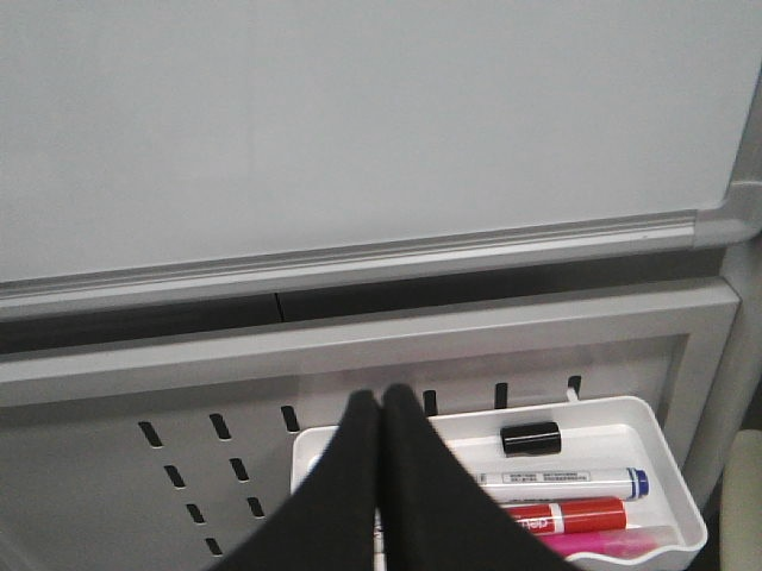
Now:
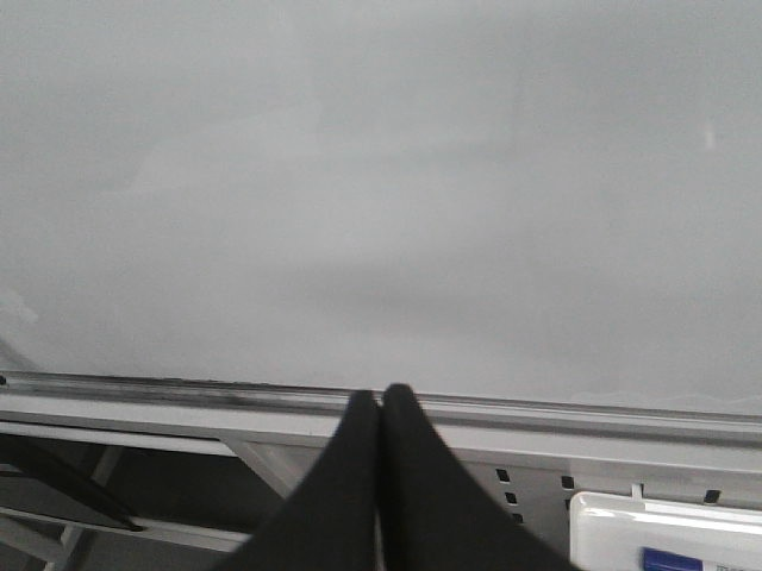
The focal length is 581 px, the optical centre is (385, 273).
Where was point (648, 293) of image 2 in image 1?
[301, 100]
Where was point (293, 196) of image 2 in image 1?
out of view
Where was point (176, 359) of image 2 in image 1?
out of view
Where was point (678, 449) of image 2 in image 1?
[380, 331]
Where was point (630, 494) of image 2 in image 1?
hidden
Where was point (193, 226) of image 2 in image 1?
out of view
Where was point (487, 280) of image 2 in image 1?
[138, 87]
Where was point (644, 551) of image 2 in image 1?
hidden
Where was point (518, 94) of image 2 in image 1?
out of view
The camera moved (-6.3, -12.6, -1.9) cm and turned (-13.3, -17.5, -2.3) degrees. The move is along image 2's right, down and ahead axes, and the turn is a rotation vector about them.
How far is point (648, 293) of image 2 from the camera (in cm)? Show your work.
Same point in image 1: (301, 100)
Lens distortion: small
Without the rotation = (301, 100) rotated by (13.3, 17.5, 2.3) degrees = (492, -63)
Parallax in y = -63 - 293 = -356 px
Pixels from centre = -63 - 273 = -336 px
Depth = (focal length * move down - pixels from centre * move ahead) / parallax = (581 * (-12.6) - (-336) * (-1.9)) / (-356) = (-7320.6 - 638.4) / (-356) = -7959 / (-356) = 22.4 cm
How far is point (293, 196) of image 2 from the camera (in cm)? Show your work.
Same point in image 1: out of view, so can't triangulate
Depth by eye ≈ 21.2 cm
